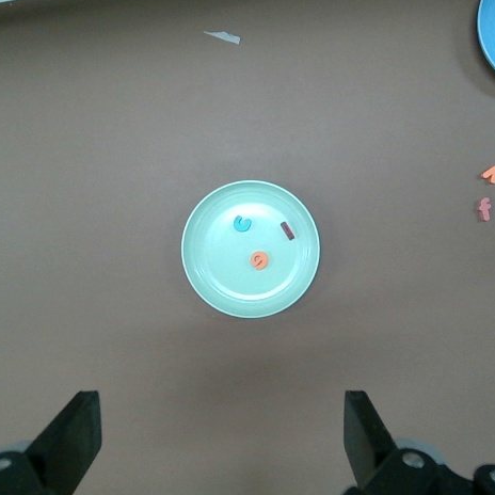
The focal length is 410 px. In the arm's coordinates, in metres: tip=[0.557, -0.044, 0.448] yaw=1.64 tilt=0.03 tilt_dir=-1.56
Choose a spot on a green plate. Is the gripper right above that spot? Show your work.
Green plate: at (230, 281)
Where the gripper would land: (252, 259)
Gap right in the image ≈ -0.033 m
Gap up in the image ≈ -0.030 m
Image right, in the arm's axes = (cos(yaw), sin(yaw)) = (cos(1.64), sin(1.64)) = (-0.069, 0.998)
Image up, in the arm's axes = (-sin(yaw), cos(yaw)) = (-0.998, -0.069)
Move = gap right × image right + gap up × image up = -0.033 × (-0.069, 0.998) + (-0.030) × (-0.998, -0.069) = (0.032, -0.031) m
Goal = tip + move = (0.557, -0.044) + (0.032, -0.031) = (0.589, -0.075) m
Length of the move = √(0.032² + (-0.031)²) = 0.045 m
Lined up (within 0.02 m)? 0.045 ≥ 0.02, so no
